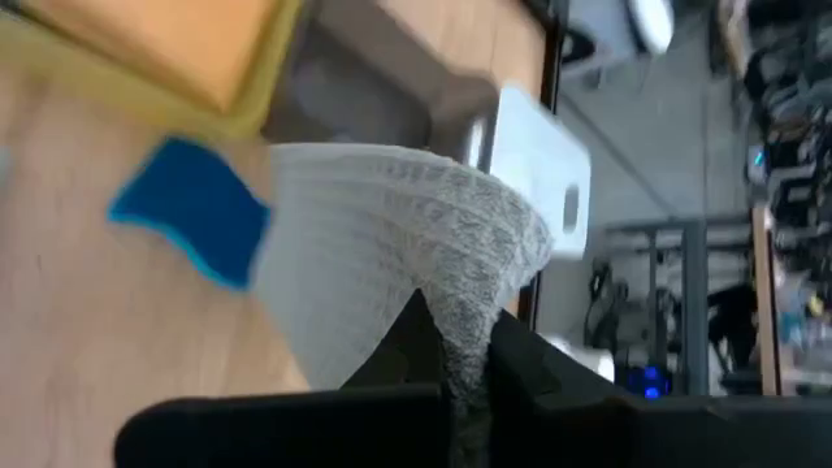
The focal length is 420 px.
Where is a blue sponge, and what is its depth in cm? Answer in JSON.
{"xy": [186, 199], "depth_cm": 26.4}
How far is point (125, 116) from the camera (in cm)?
25.3
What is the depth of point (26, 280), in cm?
22.2
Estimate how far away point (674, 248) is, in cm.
263.5
